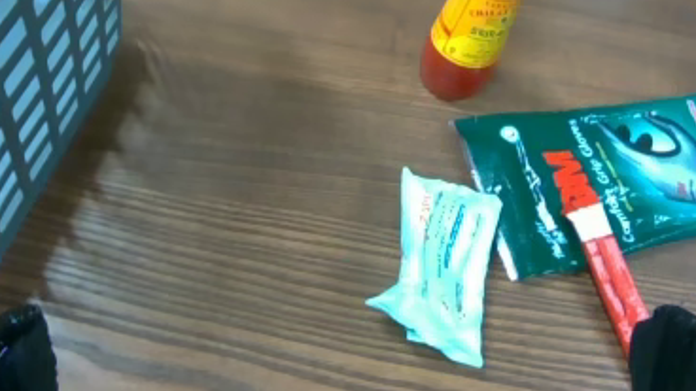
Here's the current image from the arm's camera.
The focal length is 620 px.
**How far apart sideways are the gripper tips and the yellow label at <469, 33>, and in what direction? Round it.**
The side-to-side move that centers the gripper on the yellow label at <469, 33> is 9 centimetres to the right.

**From the fingertips, how far forward (along the gripper axis) is the yellow label at <469, 33>? Round it.**
Only counting the approach direction, the yellow label at <469, 33> is forward of the fingertip plane by 38 centimetres.

